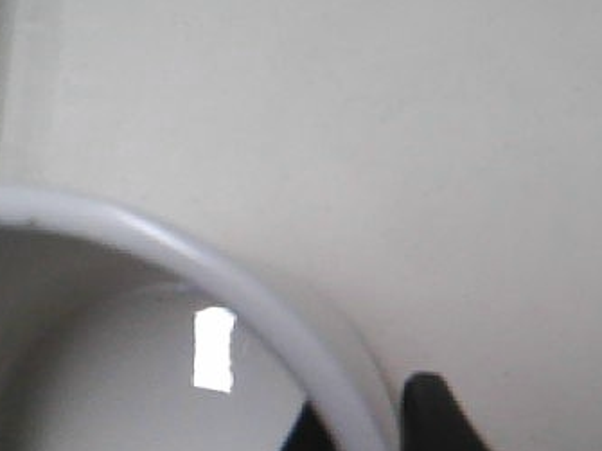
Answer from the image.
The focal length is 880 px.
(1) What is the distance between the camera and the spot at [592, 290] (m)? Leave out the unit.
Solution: 0.190
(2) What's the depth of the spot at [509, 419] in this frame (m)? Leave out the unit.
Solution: 0.187
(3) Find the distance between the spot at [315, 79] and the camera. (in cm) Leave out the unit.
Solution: 19.6
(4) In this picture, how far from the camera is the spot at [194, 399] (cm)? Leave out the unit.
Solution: 17.6
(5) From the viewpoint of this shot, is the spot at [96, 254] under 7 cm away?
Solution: No.
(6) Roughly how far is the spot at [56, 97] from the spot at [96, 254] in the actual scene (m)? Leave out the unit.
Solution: 0.062
